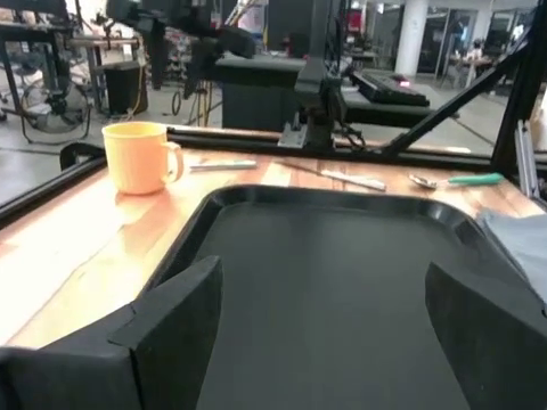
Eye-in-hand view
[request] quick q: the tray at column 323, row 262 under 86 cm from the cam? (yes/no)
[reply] Yes.
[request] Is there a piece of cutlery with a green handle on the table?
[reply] Yes, there is.
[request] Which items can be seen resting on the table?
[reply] A mug, a black tray, several utensils and a greyish cloth-like item can be seen on the table.
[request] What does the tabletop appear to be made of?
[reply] The tabletop appears to be made of light-coloured wood.
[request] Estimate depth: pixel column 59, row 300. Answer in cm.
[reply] 33.4
